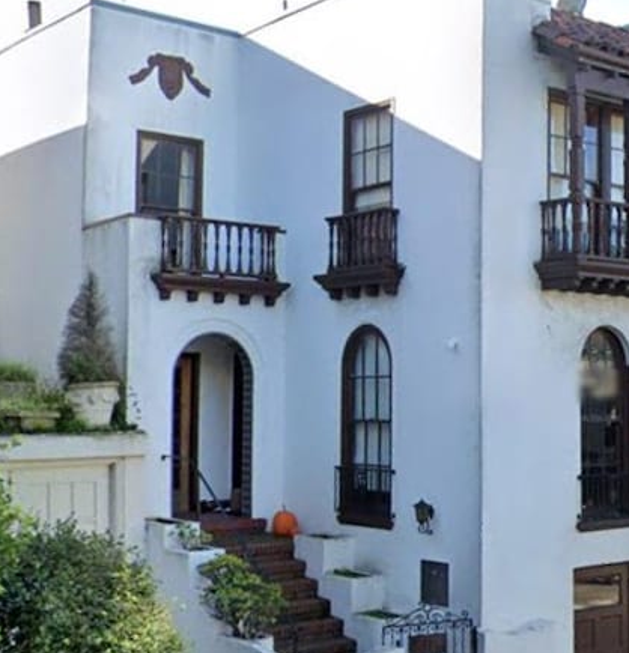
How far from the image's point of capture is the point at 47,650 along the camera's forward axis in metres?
7.71

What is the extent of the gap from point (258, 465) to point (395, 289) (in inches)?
135

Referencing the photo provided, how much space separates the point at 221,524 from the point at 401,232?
481 centimetres

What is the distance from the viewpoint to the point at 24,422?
45.4ft

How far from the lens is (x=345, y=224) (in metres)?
15.4

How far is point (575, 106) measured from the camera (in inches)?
546

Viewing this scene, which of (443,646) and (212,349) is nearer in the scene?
(443,646)

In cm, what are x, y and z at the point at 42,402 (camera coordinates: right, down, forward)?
(-352, 99, 1440)

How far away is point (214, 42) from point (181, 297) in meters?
4.58

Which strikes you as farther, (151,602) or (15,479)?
(15,479)

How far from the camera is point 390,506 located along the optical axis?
14632mm

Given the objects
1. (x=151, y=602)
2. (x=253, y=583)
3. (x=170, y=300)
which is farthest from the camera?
(x=170, y=300)

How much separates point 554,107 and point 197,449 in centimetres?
721

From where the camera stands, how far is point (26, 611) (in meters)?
7.92

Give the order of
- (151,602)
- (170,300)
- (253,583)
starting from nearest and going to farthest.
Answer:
(151,602) < (253,583) < (170,300)

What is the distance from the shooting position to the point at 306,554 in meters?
15.0

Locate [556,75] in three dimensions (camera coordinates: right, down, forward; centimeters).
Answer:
(315, -326, 1452)

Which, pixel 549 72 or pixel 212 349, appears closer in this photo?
pixel 549 72

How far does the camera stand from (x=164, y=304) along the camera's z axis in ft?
49.9

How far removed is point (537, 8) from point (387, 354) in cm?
490

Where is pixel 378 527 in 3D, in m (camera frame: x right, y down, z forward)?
(0.86, 2.69, 14.72)

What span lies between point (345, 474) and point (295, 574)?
60.2 inches

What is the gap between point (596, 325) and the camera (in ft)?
48.7
